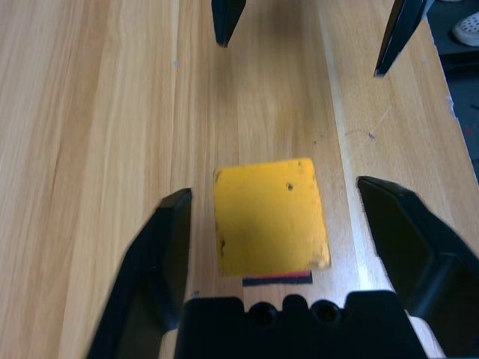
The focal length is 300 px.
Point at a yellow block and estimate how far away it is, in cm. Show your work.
Location: (268, 209)
Edge pixels: (262, 164), (276, 273)
Apparent size = √((276 - 262)² + (273 - 164)²) = 110 px
Physical size ≈ 4.8 cm
Depth = focal length × physical size / apparent size = 300 × 4.8 / 110 = 13.1 cm
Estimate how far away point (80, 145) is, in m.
0.267
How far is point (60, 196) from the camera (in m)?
0.253
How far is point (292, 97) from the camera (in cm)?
25.1
